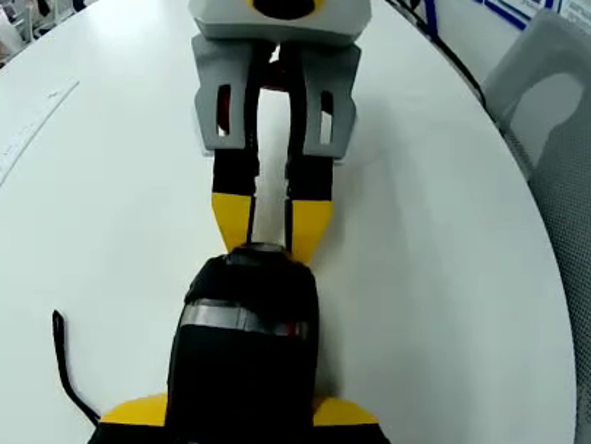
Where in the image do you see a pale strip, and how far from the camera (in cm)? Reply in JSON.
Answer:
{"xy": [267, 203], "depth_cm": 22.2}

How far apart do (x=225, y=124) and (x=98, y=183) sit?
16.0 cm

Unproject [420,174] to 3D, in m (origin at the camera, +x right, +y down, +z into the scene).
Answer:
(0.107, -0.042, 0.246)

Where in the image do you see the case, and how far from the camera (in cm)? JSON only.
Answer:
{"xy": [242, 352], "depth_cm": 7.8}

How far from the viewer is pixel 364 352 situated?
16.3 centimetres

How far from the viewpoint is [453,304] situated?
181 millimetres

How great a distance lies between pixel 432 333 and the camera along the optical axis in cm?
16.9

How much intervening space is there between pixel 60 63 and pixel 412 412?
79.8cm

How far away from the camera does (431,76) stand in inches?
14.28

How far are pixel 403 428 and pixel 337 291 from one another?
92mm

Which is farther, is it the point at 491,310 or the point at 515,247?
the point at 515,247

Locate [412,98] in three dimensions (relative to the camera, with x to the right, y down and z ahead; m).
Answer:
(0.136, -0.142, 0.319)

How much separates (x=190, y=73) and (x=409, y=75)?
27.9 cm

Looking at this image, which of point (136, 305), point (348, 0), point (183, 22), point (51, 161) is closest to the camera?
point (348, 0)

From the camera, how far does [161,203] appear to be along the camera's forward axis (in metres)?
0.222

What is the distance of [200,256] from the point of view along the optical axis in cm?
19.6

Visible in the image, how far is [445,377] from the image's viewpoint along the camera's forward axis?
6.03 inches

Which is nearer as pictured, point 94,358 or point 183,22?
point 94,358

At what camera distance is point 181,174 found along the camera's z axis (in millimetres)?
240
